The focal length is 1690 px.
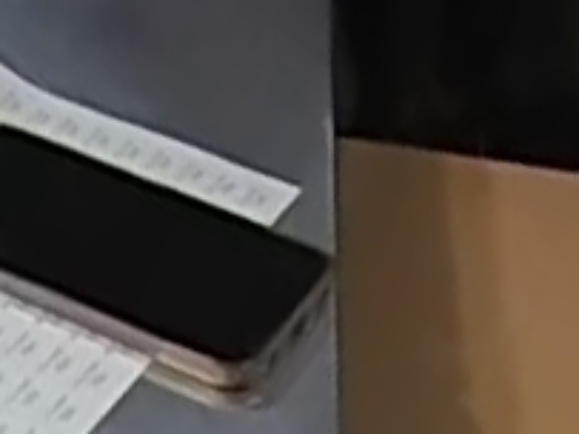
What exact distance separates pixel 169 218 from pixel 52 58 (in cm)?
12.4

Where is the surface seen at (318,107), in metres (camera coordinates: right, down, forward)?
(0.012, -0.047, 0.715)

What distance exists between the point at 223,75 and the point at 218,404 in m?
0.207

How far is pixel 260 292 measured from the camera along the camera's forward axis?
616 mm

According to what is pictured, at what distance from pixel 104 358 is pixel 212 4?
23.7 cm

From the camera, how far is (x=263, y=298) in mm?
611

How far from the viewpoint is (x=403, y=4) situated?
3.681ft

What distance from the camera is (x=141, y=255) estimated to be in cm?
62.1

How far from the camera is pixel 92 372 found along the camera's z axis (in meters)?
0.594

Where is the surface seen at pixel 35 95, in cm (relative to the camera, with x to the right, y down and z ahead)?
(-10.4, -5.0, 70.0)

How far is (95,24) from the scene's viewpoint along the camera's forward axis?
2.625 feet

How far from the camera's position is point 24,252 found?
0.621 metres

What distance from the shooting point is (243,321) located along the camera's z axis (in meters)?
0.600

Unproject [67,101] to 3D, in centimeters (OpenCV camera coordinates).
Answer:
(-9.1, -4.7, 69.8)

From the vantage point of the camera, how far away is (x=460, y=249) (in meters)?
0.854
